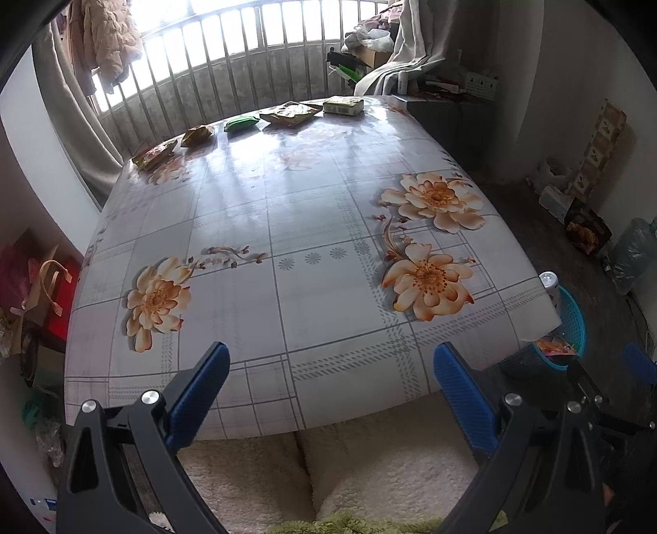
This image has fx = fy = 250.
> What's the camera's distance to point (213,270)?
24.1cm
> For this image, determine the depth of point (442,177).
30.8cm
> How far is point (393,417) from me, looking through this camera?
16.7cm
> Please identify which of point (136,379) and point (342,102) is nearest the camera.
point (136,379)
> What's the length of the vector from point (275,283) to point (442,177)?
26.6cm
> Estimate depth: point (258,478).
16.9cm
